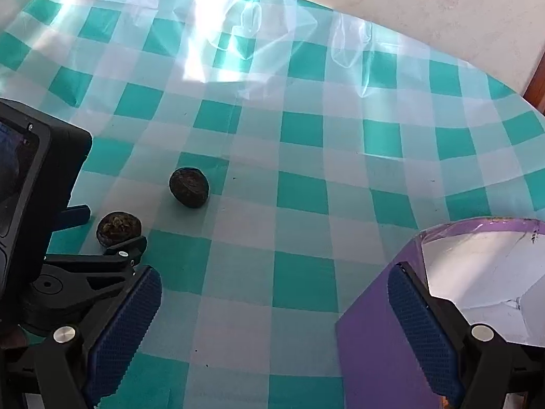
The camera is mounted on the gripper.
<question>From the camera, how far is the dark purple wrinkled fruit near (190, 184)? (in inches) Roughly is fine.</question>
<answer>11</answer>
